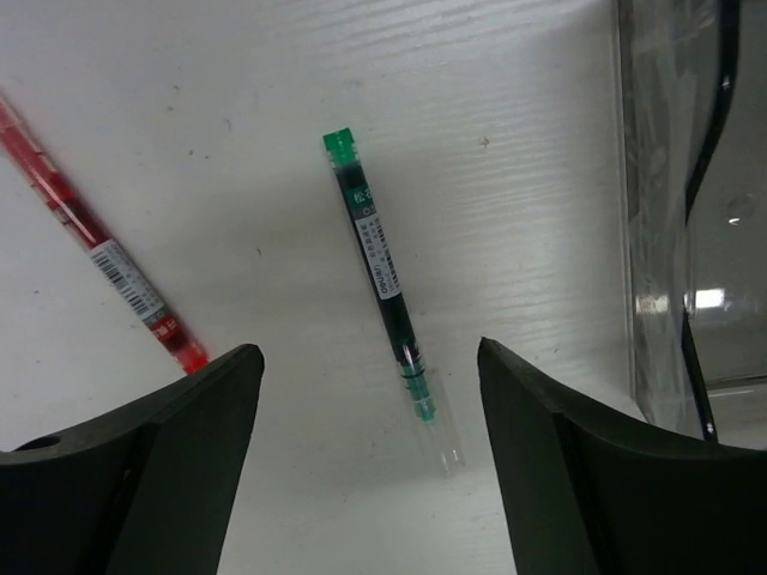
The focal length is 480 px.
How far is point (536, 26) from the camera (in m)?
0.15
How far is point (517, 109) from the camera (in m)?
0.15
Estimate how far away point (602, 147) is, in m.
0.16
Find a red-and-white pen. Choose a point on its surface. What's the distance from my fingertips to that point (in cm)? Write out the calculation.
Where the fingertips would meet: at (369, 352), depth ≈ 14.9 cm
Red-and-white pen: at (49, 182), depth ≈ 16.3 cm
Forward = object depth - fingertip depth = 16.3 - 14.9 = 1.4 cm
Right of the fingertips ≈ -11.2 cm
Down from the fingertips ≈ -5.7 cm
Straight-line distance = sqrt(forward^2 + right^2 + down^2) = sqrt(1.4^2 + (-11.2)^2 + (-5.7)^2) = 12.6 cm
